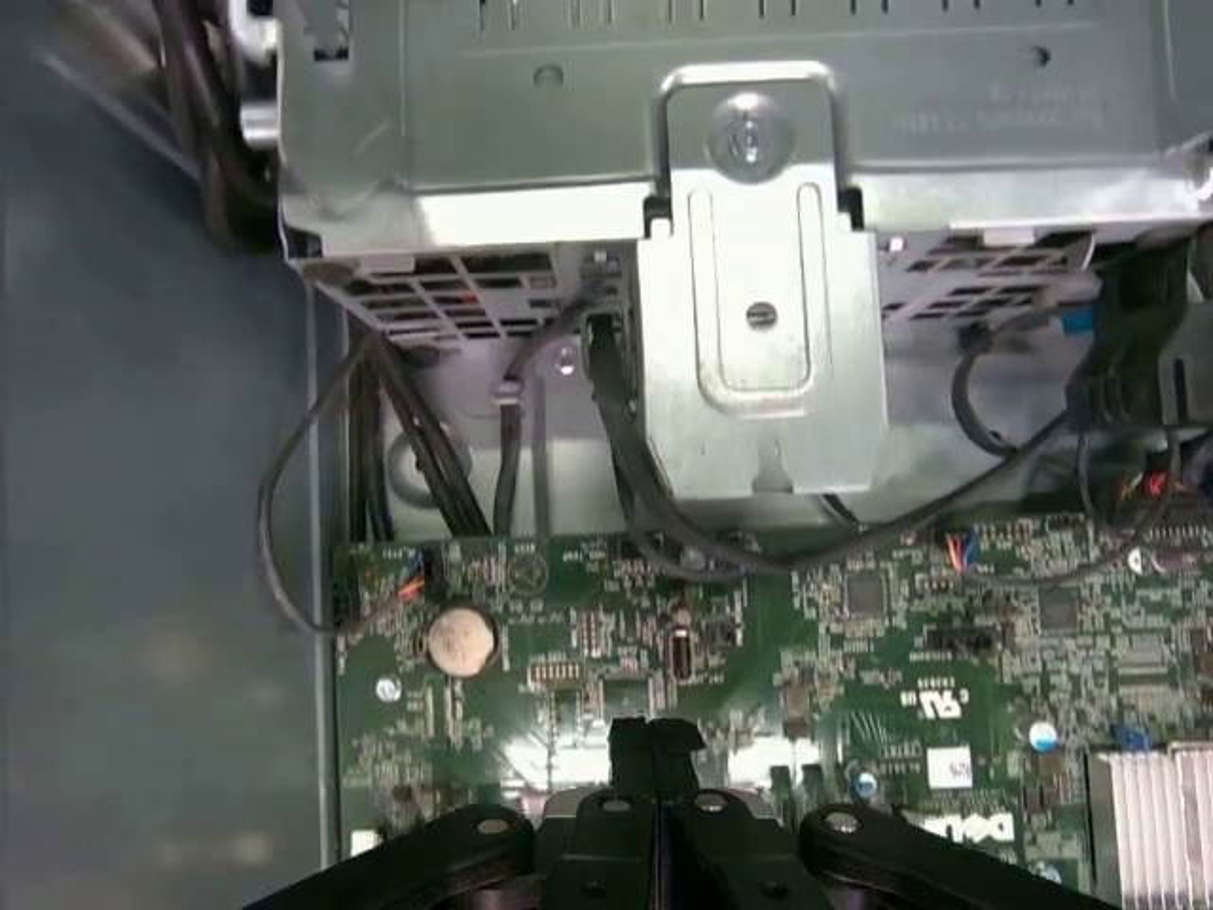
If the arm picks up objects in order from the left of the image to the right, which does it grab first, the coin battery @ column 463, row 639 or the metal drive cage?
The coin battery.
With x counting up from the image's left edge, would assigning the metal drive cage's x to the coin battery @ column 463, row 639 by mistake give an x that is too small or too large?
Too large.
